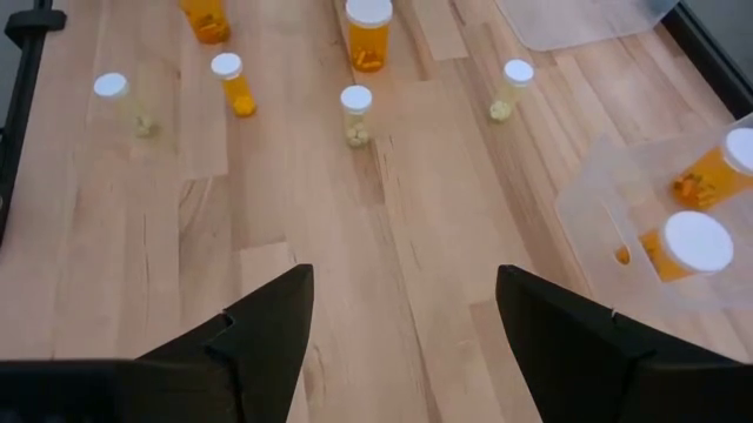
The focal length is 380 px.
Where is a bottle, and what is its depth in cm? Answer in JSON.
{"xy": [226, 64], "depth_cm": 33.7}
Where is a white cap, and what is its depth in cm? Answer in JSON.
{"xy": [697, 240], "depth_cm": 26.6}
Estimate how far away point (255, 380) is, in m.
0.066
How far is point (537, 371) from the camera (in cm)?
8.6
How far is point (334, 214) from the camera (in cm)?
34.6
